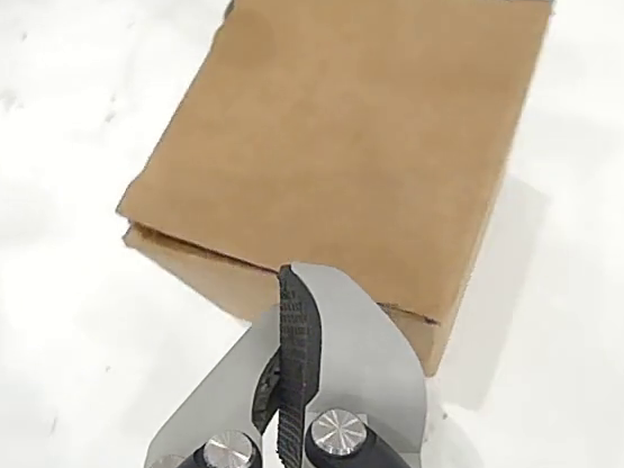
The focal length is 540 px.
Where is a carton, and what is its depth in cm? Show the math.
Position in the image: (346, 132)
Endpoints: (183, 96), (499, 191)
Size in pixels = √((499 - 183)² + (191 - 96)²) = 330 px
Physical size ≈ 8.0 cm
Depth = focal length · physical size / size in pixels = 540 · 8.0 / 330 = 13.1 cm
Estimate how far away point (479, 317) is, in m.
0.18
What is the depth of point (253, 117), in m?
0.13
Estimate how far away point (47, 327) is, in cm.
22.9
